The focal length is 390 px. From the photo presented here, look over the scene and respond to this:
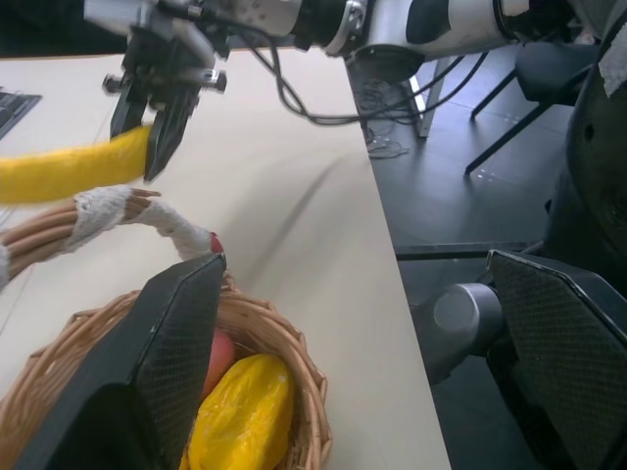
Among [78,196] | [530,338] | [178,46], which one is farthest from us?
[178,46]

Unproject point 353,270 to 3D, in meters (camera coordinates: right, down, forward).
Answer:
(0.039, 0.034, 0.380)

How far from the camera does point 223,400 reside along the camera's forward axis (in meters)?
0.237

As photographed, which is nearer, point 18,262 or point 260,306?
point 18,262

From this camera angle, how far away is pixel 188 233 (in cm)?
17.1

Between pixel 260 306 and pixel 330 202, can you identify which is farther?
pixel 330 202

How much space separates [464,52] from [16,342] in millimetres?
462

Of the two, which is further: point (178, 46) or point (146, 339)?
point (178, 46)

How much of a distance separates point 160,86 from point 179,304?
9.16 inches

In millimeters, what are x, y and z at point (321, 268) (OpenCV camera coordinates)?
(8, 32, 381)

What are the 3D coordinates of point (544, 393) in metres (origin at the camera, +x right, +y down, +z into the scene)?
(0.048, 0.033, 0.079)

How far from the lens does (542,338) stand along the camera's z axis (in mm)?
80

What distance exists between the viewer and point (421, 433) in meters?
0.281

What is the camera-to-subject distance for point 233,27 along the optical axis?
287mm

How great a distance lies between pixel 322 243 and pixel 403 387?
0.529ft

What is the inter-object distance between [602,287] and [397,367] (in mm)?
262

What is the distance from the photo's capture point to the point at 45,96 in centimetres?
62.7

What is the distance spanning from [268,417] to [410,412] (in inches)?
4.70

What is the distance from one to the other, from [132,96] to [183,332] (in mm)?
242

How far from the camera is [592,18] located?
249mm

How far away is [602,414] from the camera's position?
6.3cm

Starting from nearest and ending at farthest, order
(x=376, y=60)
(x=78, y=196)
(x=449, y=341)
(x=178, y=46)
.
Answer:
(x=78, y=196), (x=178, y=46), (x=376, y=60), (x=449, y=341)

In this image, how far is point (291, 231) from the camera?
0.411 meters
